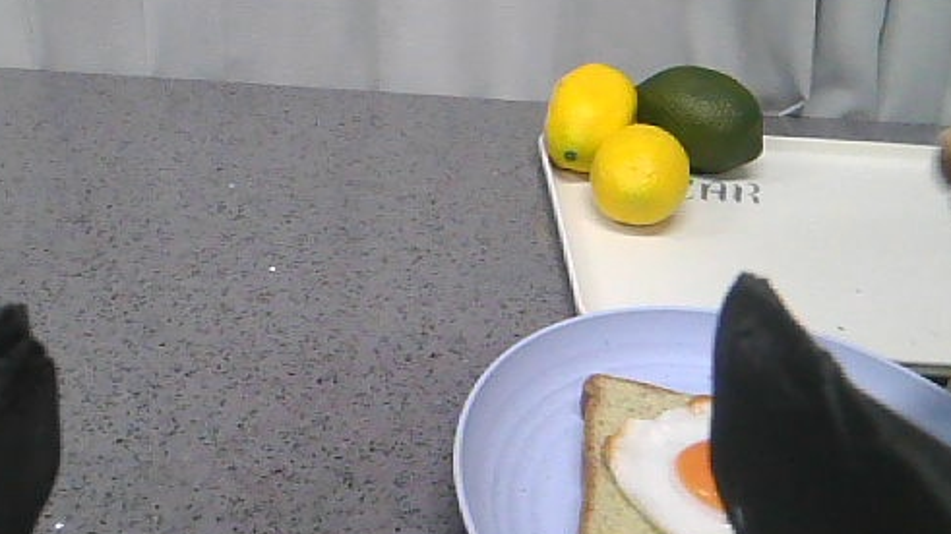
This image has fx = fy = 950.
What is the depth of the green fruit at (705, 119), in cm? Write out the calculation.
Actual span ≈ 7.8 cm
Edges: (638, 119), (762, 119)
Apparent span = 762 - 638 = 124 px
Distance = focal length · actual span / apparent span = 950 · 7.8 / 124 = 59.8 cm
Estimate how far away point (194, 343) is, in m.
0.454
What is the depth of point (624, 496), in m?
0.343
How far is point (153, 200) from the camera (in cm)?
58.1
